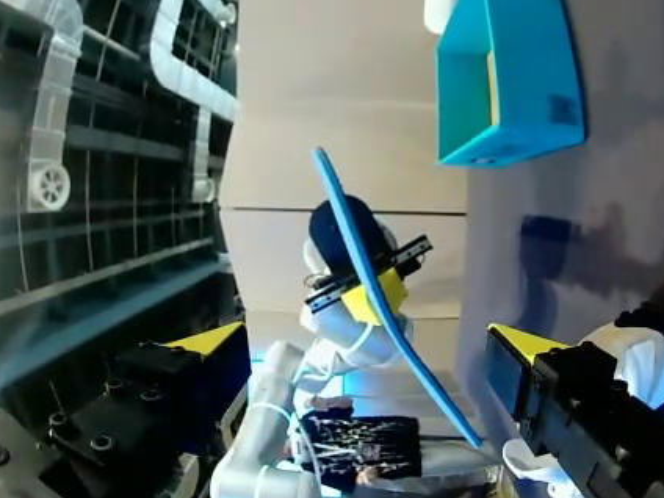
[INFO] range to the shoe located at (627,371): 17.1 cm
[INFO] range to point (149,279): 522.8 cm
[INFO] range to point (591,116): 30.9 cm
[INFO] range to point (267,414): 60.0 cm
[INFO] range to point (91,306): 398.3 cm
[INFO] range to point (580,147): 34.7 cm
